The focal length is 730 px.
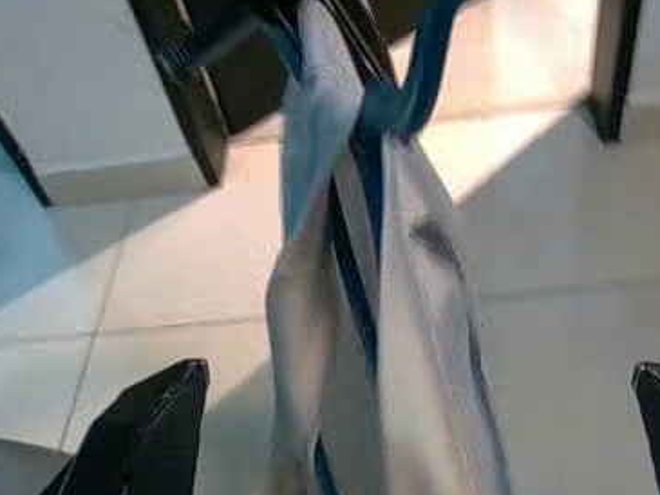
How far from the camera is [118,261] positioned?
4.387 feet

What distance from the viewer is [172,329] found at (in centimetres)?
120.0

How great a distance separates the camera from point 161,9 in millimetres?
1186

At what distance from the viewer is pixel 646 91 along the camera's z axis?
3.886 ft

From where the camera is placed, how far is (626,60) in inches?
44.85

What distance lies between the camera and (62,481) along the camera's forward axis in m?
0.081

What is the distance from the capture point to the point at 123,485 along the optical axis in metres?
0.078

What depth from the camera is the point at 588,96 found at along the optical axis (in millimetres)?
1328
